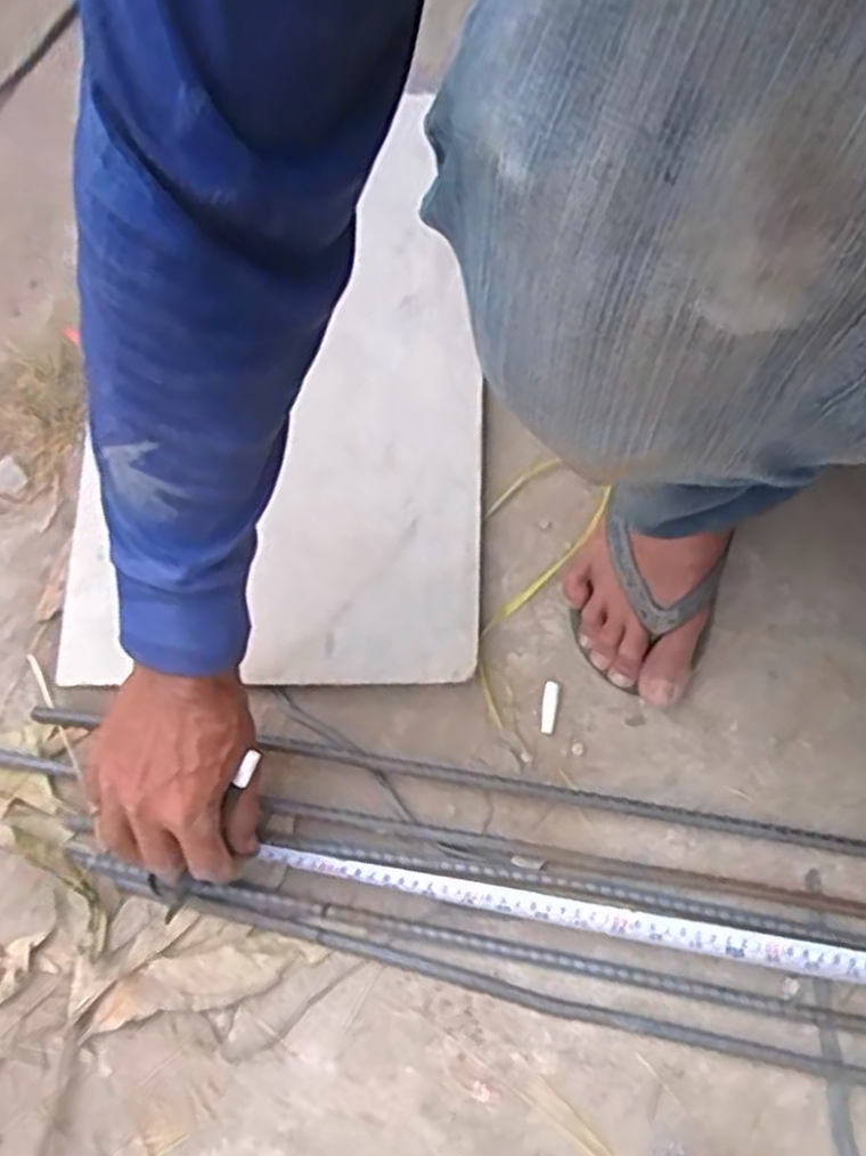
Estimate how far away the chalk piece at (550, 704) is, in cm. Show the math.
Edge pixels: (554, 680), (545, 735)
Physical size ≈ 4.1 cm
Size in the image = √((554 − 545)² + (735 − 680)²) = 56 px
Focal length ≈ 860 px
Distance from the camera = focal length × physical size ÷ size in the image = 860 × 4.1 ÷ 56 = 63.0 cm
